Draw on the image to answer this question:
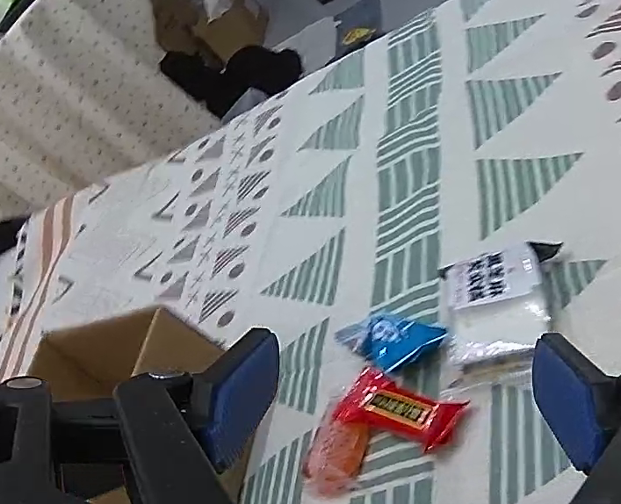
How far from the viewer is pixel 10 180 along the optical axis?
3.239ft

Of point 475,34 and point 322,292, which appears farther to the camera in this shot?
point 475,34

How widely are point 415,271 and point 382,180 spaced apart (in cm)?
10.5

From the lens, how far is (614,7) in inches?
15.84

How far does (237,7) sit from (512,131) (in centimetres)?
190.5

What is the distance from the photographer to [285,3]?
228.1 centimetres

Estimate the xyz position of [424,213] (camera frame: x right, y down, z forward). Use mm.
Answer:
(75, -25, 428)

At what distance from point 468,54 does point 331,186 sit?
154mm

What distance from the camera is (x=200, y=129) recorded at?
1113 mm

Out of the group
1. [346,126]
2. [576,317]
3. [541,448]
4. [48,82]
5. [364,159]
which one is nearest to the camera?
[541,448]

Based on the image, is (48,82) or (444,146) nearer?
(444,146)

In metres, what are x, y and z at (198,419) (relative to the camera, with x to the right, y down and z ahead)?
(-0.018, 0.027, 0.102)

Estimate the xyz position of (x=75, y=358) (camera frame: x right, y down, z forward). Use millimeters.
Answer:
(-176, 82, 465)

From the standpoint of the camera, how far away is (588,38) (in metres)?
0.405

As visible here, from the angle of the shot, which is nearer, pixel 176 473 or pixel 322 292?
pixel 176 473

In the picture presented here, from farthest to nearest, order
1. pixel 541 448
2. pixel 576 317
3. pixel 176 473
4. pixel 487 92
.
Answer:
pixel 487 92
pixel 576 317
pixel 541 448
pixel 176 473

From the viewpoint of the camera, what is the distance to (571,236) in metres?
0.331

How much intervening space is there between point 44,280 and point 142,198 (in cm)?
21.0

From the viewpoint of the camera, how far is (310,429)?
1.233 feet

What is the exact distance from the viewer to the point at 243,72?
174.2cm

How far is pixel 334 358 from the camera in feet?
1.318

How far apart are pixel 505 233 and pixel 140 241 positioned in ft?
1.562

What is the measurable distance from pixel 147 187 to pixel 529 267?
581mm
